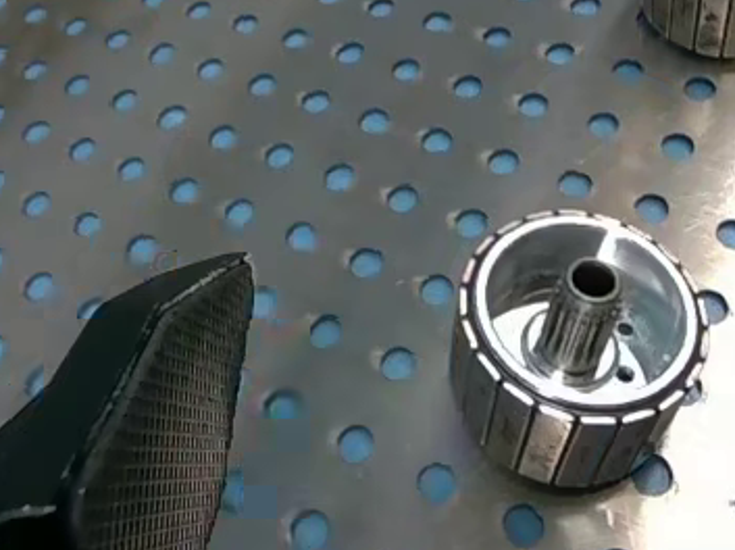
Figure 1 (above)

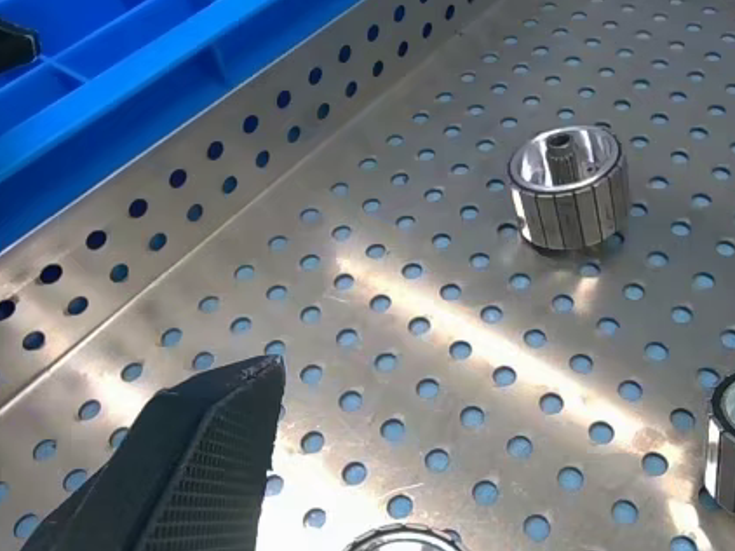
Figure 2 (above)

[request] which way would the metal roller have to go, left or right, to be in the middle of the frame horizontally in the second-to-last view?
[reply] left
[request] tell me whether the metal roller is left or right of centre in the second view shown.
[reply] right
